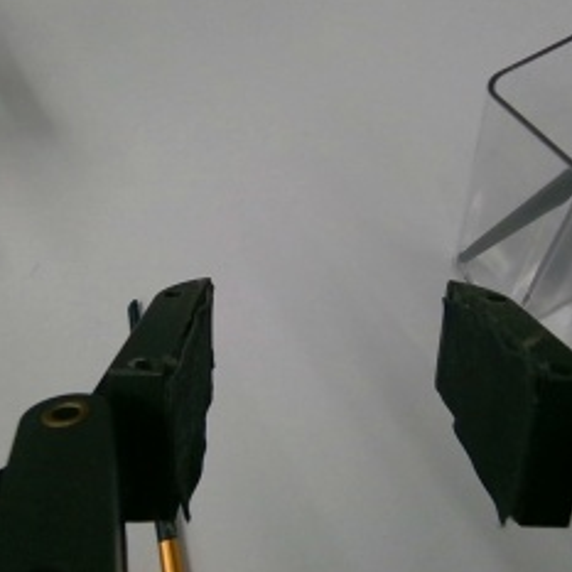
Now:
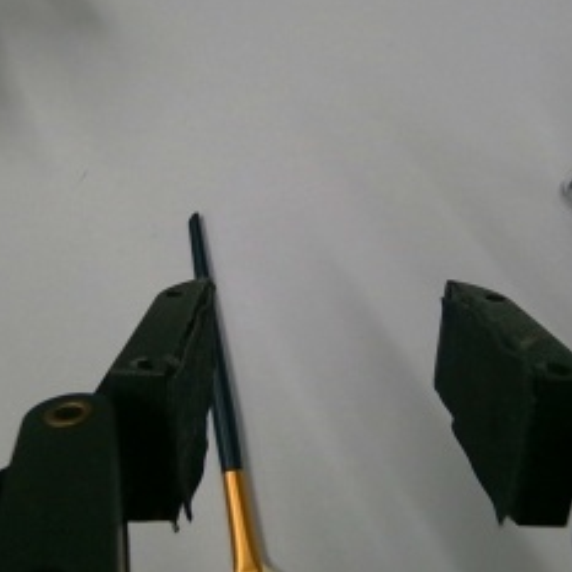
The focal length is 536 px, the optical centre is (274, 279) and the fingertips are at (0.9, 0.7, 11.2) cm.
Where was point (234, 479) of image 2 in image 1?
[168, 548]
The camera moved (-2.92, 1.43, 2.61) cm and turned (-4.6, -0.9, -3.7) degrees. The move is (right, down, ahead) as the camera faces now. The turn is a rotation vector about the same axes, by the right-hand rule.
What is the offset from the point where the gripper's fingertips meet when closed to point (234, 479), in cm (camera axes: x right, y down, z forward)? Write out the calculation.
In image 1: (168, 548)
Lens distortion: small
With the camera's turn undone = (168, 548) rotated by (4.6, 0.9, 3.7) degrees = (165, 489)
Disparity in x = 165 - 234 = -69 px
Pixels from centre = 165 - 274 = -109 px
Depth = (focal length × move right - pixels from centre × move ahead) / disparity = (536 × (-2.92) - (-109) × 2.61) / (-69) = (-1565.12 - (-284.49)) / (-69) = -1280.63 / (-69) = 18.6 cm
Right of the camera = (x - centre x) × depth / focal length = (234 - 274) × 18.6 / 536 = -1.4 cm
Down from the camera = (y - centre y) × depth / focal length = (479 - 279) × 18.6 / 536 = 6.9 cm
From the fingertips = (right, down, depth) - fingertips = (-1.4, 6.9, 18.6) - (0.9, 0.7, 11.2) = (-2.3, 6.2, 7.4) cm
Would closing now pinch that exact spot? no
